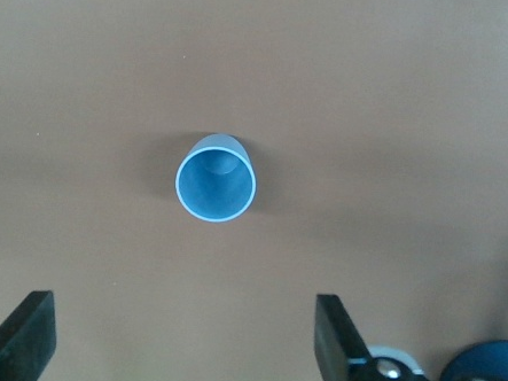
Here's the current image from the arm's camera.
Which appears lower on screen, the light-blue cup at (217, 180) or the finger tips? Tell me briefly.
In the frame, the finger tips appear lower than the light-blue cup at (217, 180).
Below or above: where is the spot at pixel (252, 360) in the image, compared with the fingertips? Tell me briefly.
In the image, the spot at pixel (252, 360) is below the fingertips.
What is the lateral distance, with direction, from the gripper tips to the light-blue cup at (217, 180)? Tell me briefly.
0.013 m right, roughly.
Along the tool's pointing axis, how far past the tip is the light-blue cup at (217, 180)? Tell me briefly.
Approximately 0.356 m.
